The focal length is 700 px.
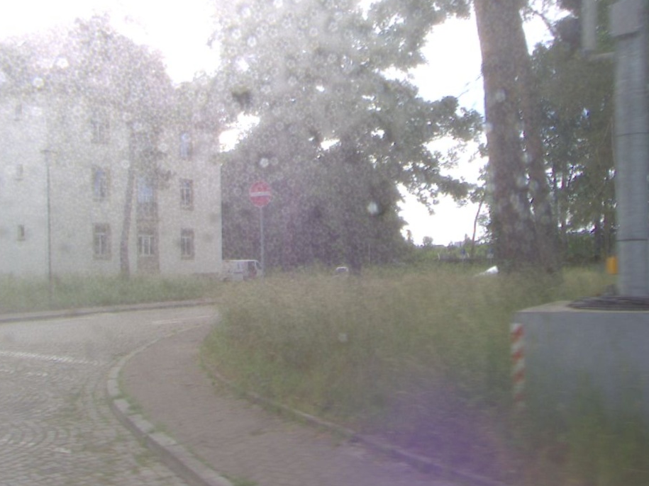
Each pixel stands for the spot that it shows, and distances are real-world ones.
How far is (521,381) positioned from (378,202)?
54.2ft

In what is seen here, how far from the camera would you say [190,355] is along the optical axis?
1164 cm

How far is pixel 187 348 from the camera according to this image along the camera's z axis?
41.9 ft

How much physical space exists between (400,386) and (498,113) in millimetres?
6546

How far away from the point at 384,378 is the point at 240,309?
4.29m

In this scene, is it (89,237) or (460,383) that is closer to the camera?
(460,383)

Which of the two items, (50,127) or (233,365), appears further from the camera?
(50,127)

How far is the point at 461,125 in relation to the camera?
68.5 feet

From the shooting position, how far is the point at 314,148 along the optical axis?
68.8 ft

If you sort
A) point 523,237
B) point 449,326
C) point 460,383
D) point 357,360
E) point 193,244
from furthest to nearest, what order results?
point 193,244 → point 523,237 → point 357,360 → point 449,326 → point 460,383

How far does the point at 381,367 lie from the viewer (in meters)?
6.99

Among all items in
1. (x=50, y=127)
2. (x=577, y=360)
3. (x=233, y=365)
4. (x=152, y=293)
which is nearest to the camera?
(x=577, y=360)

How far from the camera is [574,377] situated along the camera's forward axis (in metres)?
4.53

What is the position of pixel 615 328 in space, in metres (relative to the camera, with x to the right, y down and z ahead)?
(1.86, 0.53, 4.44)

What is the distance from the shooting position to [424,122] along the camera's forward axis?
18.2 meters

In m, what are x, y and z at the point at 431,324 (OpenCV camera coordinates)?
(0.96, 0.71, 6.25)

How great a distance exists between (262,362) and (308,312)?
3.00ft

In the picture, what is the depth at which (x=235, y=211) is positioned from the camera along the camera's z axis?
259ft

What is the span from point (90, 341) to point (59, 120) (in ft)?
98.8

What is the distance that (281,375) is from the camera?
306 inches

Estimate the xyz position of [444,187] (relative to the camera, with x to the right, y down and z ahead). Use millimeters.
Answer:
(3736, -1675, 21863)

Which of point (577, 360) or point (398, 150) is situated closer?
point (577, 360)

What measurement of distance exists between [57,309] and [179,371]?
52.9ft
